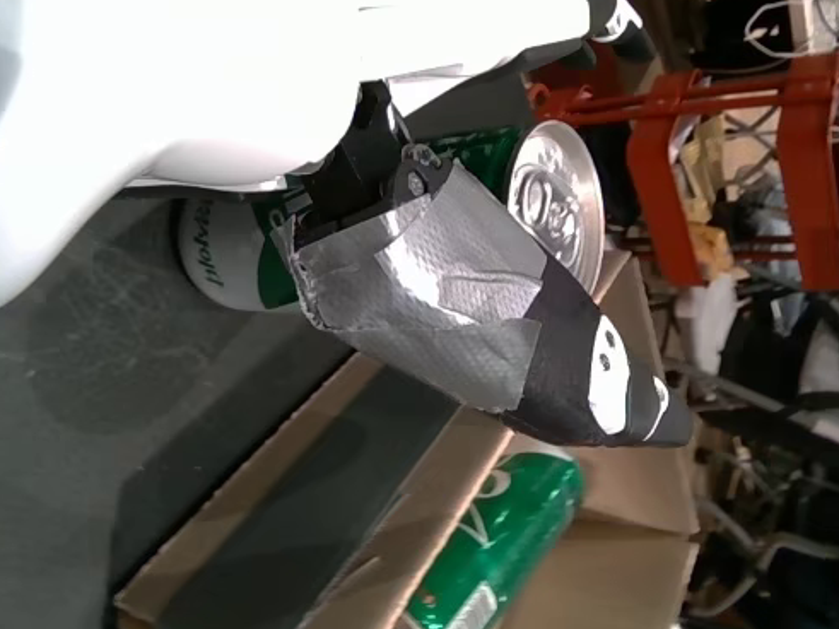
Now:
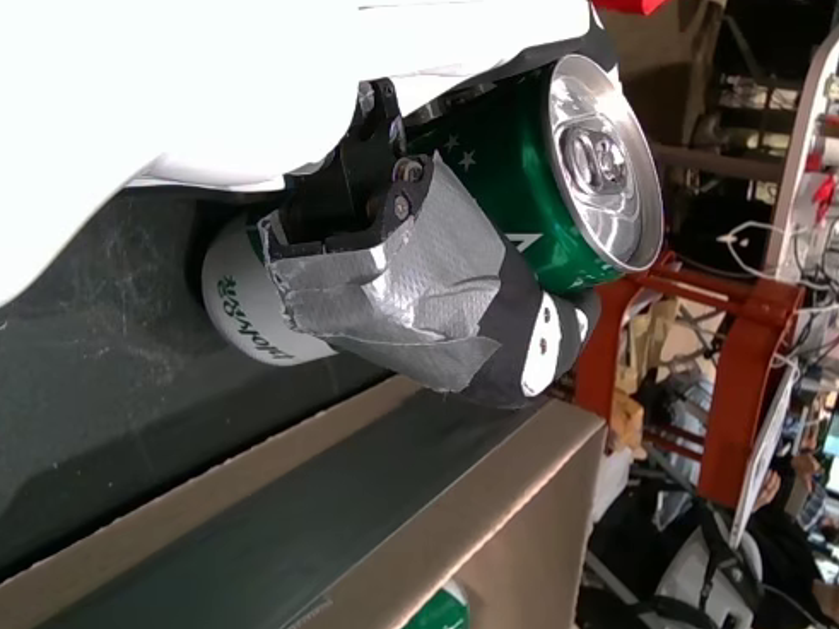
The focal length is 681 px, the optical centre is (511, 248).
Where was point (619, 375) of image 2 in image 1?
[688, 209]
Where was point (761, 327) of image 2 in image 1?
[808, 107]
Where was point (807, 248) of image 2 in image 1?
[833, 8]
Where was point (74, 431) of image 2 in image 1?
[141, 436]
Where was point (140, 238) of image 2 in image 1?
[115, 255]
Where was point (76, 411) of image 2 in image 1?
[133, 419]
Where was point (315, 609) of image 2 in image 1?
[394, 505]
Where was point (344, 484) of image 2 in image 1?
[397, 396]
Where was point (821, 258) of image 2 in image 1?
out of view
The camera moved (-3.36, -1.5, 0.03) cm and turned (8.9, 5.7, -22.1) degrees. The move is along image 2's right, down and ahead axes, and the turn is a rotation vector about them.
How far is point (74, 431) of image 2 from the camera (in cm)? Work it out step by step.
Same point in image 1: (141, 436)
Lens distortion: small
Without the rotation = (141, 436) rotated by (-8.9, -5.7, 22.1) degrees = (-40, 382)
Disparity in x = -40 - 74 = -114 px
Pixels from centre = -40 - 511 = -551 px
Depth = (focal length * move right - pixels from centre * move ahead) / disparity = (681 * (-3.36) - (-551) * 0.03) / (-114) = (-2288.16 - (-16.53)) / (-114) = -2271.63 / (-114) = 19.9 cm
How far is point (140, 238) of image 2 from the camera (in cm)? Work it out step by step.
Same point in image 1: (115, 255)
Lens distortion: small
Without the rotation = (115, 255) rotated by (-8.9, -5.7, 22.1) degrees = (30, 190)
Disparity in x = 30 - 140 = -110 px
Pixels from centre = 30 - 511 = -481 px
Depth = (focal length * move right - pixels from centre * move ahead) / disparity = (681 * (-3.36) - (-481) * 0.03) / (-110) = (-2288.16 - (-14.43)) / (-110) = -2273.73 / (-110) = 20.7 cm
